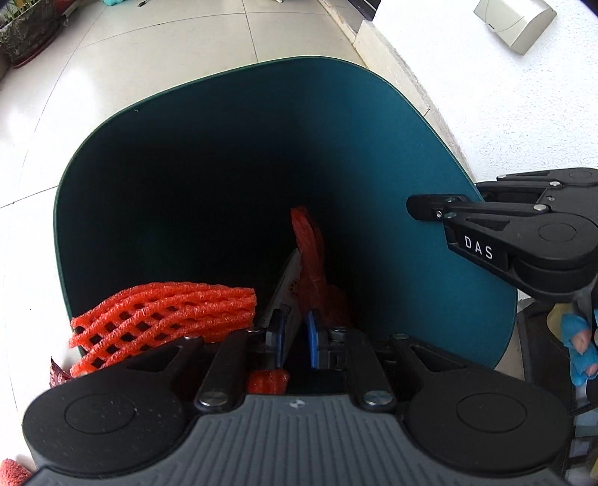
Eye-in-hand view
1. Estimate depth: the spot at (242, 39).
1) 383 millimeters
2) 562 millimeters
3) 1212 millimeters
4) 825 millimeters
2
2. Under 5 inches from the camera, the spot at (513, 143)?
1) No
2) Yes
1
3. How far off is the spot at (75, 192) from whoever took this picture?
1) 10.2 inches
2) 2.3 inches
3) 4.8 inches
3
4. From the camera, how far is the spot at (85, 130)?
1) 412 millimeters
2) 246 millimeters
1
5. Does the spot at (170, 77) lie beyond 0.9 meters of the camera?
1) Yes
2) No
2
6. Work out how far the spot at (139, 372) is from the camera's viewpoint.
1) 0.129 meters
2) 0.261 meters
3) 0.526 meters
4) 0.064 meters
4
